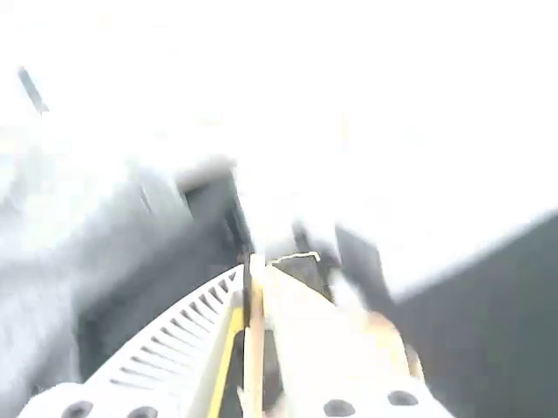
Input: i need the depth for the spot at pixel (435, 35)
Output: 82.5 centimetres
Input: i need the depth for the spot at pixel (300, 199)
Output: 162.0 centimetres
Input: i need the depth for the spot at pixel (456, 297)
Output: 60.3 centimetres
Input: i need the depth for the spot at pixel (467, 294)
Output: 60.3 centimetres
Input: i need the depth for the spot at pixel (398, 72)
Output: 94.2 centimetres
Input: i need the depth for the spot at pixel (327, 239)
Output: 155.2 centimetres
